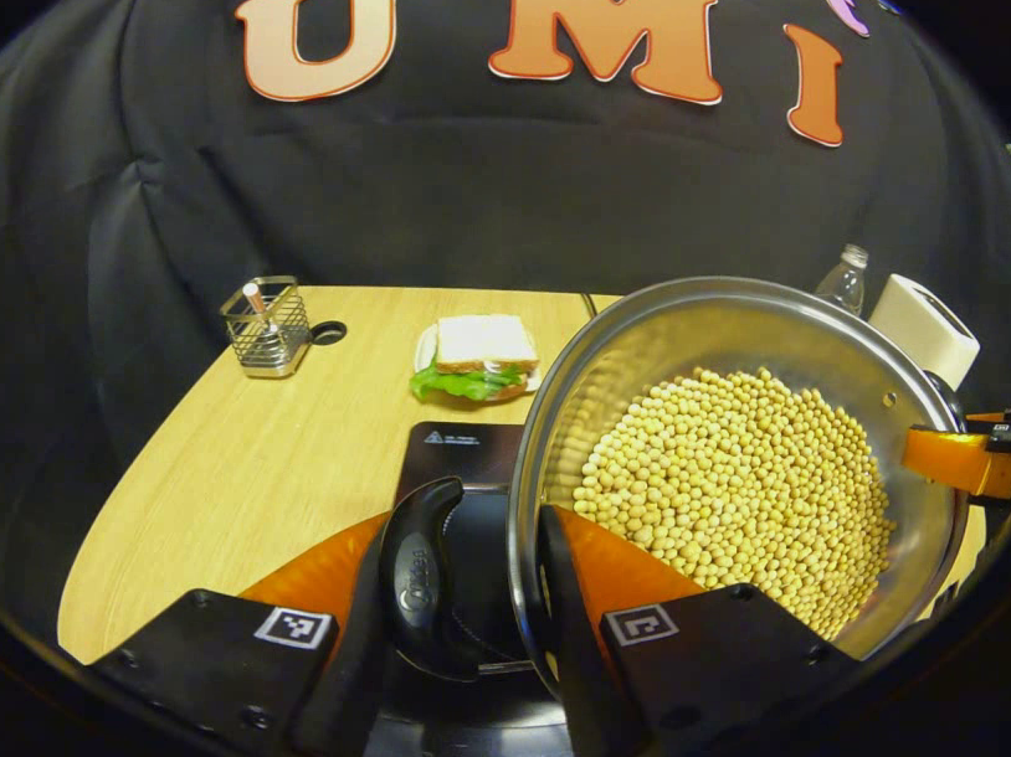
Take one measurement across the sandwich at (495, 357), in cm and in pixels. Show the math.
Physical span ~ 10.3 cm
Edges: (432, 357), (537, 357)
Span in pixels = 537 - 432 = 105 px
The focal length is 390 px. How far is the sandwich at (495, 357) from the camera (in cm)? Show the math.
Depth = focal length * physical span / span in pixels = 390 * 10.3 / 105 = 38.3 cm
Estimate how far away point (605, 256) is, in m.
0.56
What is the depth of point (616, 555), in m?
0.09
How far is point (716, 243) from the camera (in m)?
0.51
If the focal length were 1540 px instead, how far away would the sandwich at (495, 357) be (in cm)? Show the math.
Depth = focal length * physical span / span in pixels = 1540 * 10.3 / 105 = 151.1 cm
